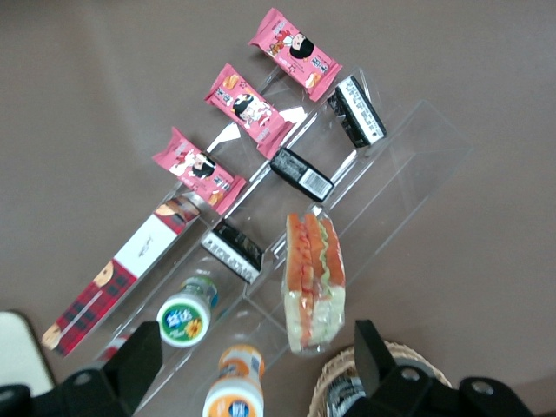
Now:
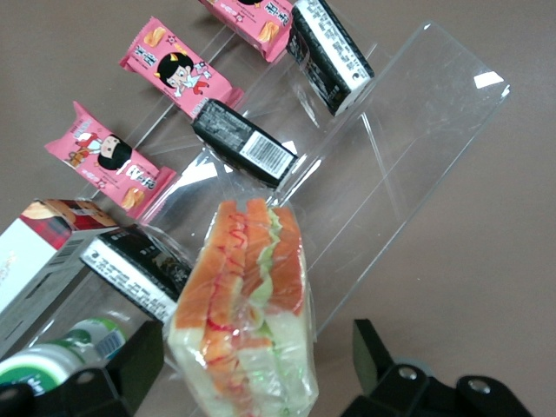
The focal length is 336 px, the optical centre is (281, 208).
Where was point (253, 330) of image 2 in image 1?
[323, 293]
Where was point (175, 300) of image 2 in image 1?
[259, 269]
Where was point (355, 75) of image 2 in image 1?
[374, 133]
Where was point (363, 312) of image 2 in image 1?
[367, 275]
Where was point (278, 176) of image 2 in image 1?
[322, 197]
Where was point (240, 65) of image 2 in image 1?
[286, 92]
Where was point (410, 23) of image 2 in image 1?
[419, 61]
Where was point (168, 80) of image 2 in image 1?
[240, 114]
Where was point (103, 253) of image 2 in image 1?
[215, 241]
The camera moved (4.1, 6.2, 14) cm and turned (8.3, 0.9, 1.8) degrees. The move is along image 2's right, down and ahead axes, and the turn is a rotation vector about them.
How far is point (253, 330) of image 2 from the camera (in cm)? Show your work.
Same point in image 1: (323, 293)
Lens distortion: small
Corrected for the turn = (323, 293) rotated by (-8.3, -0.9, -1.8) degrees = (323, 346)
Shift in x = 323 − 253 = 70 px
Pixels from centre = 323 − 281 = 42 px
Depth = (focal length × move right − pixels from centre × move ahead) / shift = (336 × 4.1 − 42 × 14) / 70 = (1377.6 − 588) / 70 = 789.6 / 70 = 11.3 cm
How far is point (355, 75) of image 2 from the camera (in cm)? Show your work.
Same point in image 1: (374, 133)
Lens distortion: small
Corrected for the turn = (374, 133) rotated by (-8.3, -0.9, -1.8) degrees = (365, 180)
Shift in y = 180 − 75 = 105 px
Pixels from centre = 180 − 208 = -28 px
Depth = (focal length × move down − pixels from centre × move ahead) / shift = (336 × 6.2 − (-28) × 14) / 105 = (2083.2 − (-392)) / 105 = 2475.2 / 105 = 23.6 cm
